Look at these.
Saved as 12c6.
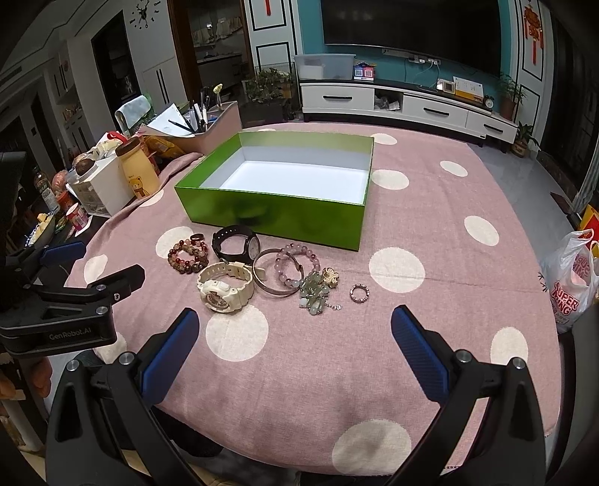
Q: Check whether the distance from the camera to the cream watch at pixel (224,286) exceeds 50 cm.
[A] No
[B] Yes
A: A
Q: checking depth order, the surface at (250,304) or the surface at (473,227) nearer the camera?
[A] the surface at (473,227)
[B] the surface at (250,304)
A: B
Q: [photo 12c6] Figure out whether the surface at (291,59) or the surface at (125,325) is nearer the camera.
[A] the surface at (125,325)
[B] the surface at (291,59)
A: A
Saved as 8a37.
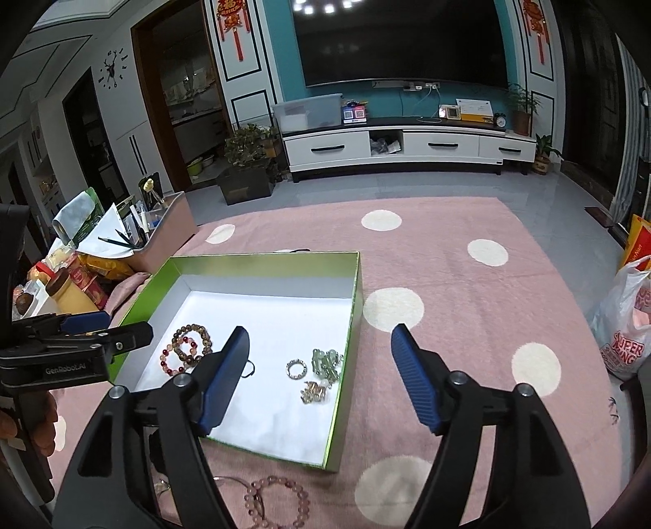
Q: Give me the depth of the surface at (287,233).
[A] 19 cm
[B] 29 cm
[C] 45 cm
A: C
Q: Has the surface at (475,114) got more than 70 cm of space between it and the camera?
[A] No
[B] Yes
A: B
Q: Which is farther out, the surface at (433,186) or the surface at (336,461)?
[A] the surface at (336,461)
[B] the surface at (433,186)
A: B
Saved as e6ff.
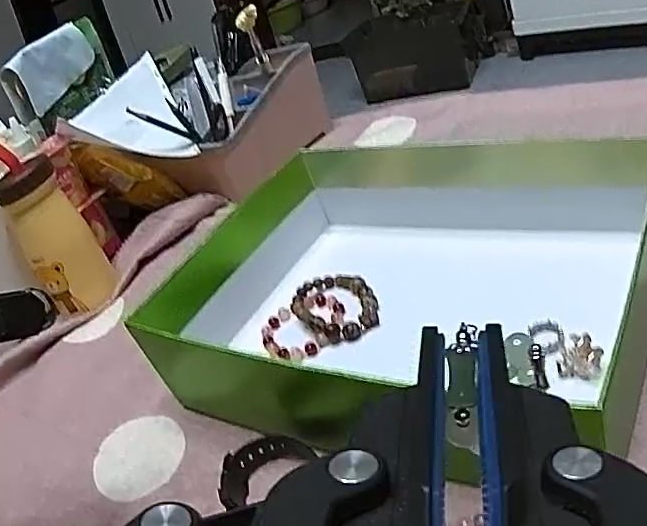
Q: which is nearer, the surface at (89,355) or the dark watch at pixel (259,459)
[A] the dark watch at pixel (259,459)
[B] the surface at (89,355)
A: A
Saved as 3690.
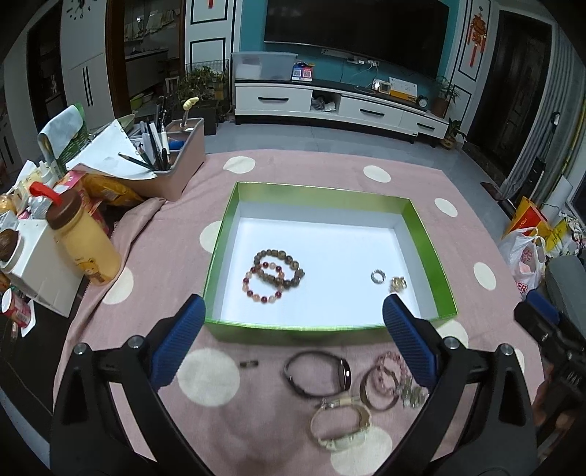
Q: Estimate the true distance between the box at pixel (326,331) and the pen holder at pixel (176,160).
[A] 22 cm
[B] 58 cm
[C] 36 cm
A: C
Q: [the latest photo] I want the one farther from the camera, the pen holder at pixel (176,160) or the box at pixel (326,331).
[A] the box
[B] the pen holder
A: B
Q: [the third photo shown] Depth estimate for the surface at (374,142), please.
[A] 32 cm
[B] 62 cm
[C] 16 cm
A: B
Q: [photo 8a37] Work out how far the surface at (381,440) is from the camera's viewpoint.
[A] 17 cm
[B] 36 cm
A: A
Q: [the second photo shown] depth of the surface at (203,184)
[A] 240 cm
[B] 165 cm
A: A
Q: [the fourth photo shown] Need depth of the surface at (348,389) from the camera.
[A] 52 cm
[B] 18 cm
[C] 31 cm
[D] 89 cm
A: B
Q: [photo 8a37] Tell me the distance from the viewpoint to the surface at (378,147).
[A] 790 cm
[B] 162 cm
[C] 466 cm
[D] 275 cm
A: B
